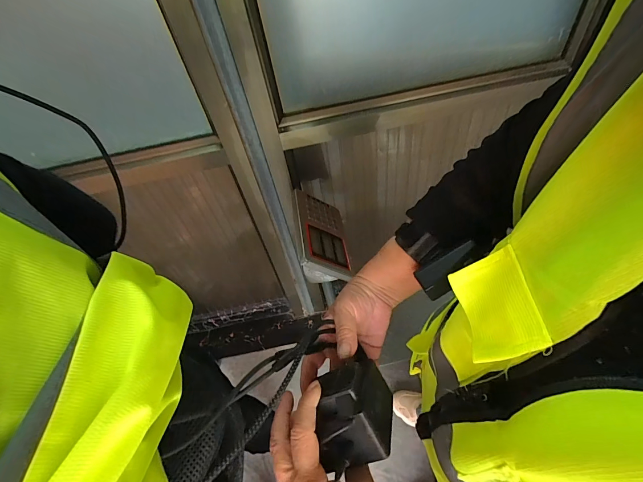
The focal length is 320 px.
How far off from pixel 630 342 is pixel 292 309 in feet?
4.19

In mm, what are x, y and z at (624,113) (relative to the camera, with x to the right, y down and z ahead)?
(157, -66, 167)

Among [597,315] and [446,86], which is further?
[446,86]

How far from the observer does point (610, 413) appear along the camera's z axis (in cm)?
14.2

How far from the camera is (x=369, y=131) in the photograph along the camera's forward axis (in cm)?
77.0

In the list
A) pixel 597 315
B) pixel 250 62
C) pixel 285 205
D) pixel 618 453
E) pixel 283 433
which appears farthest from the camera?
pixel 285 205

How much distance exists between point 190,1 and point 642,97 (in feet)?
1.95

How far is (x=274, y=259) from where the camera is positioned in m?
1.12

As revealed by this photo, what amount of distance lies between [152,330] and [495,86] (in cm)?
84.2

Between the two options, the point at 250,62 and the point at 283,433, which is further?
the point at 250,62

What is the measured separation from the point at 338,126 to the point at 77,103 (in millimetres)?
580

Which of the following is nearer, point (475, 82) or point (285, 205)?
point (475, 82)

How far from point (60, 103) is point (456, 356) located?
0.90 m

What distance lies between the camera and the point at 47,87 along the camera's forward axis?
670 mm

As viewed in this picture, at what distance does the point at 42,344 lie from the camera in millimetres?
192

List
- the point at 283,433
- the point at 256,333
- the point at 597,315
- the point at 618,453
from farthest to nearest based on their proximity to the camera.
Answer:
the point at 256,333 → the point at 283,433 → the point at 597,315 → the point at 618,453

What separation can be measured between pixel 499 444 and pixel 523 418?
0.073 feet

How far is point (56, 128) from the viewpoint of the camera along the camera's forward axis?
2.360 ft

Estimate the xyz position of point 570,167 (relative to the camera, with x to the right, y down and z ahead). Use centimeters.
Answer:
(14.6, -4.3, 18.9)

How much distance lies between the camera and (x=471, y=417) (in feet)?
0.79

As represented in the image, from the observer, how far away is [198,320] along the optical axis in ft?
4.40

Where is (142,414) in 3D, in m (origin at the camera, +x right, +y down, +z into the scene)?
(-0.103, 0.100, 0.185)

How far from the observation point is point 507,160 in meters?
0.32
